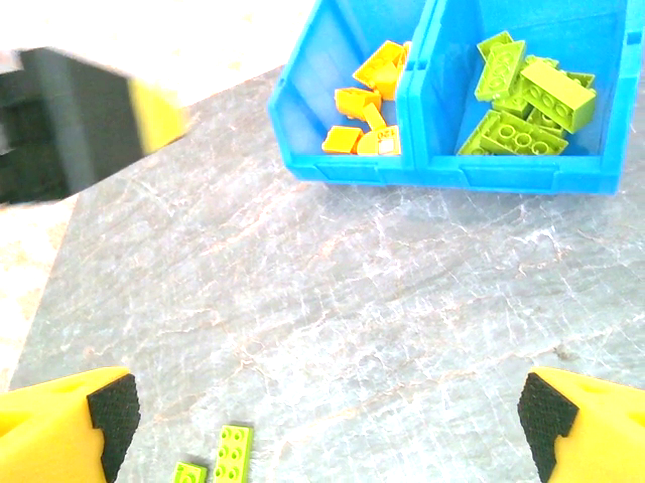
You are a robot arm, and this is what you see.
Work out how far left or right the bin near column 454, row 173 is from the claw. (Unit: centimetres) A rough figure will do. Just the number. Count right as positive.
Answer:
11
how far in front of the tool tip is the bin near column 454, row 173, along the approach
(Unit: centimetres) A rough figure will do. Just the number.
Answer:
26
